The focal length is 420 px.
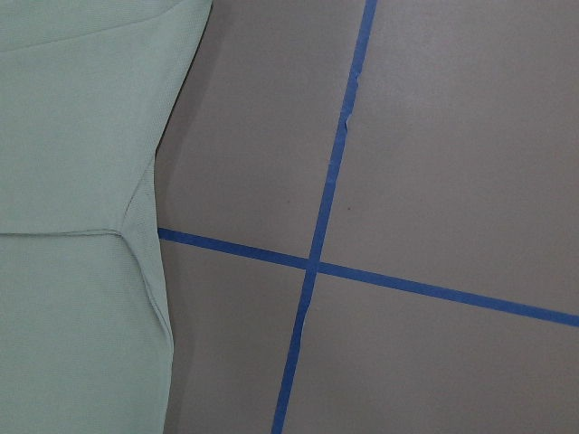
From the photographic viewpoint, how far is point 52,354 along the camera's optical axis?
14.96 inches

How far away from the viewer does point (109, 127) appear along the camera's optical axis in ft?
1.258

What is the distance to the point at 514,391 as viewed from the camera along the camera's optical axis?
368mm

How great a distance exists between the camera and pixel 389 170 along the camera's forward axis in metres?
0.376

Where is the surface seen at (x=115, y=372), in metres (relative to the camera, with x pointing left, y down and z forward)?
(0.158, 0.142, 0.378)

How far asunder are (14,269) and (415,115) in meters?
0.392

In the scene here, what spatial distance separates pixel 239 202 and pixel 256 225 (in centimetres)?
2.6

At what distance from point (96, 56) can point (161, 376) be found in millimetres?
299

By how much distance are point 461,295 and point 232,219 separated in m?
0.216

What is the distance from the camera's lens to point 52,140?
38.5cm

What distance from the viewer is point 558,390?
367 mm

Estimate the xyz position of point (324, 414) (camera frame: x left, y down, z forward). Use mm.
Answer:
(-30, 178, 373)

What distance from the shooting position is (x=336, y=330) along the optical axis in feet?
1.229

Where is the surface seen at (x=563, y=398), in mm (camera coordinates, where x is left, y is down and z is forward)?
(-241, 161, 367)

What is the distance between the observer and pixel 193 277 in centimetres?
37.9

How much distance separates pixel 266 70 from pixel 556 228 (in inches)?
11.64

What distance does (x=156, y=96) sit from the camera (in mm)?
381

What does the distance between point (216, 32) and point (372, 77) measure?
0.487 ft
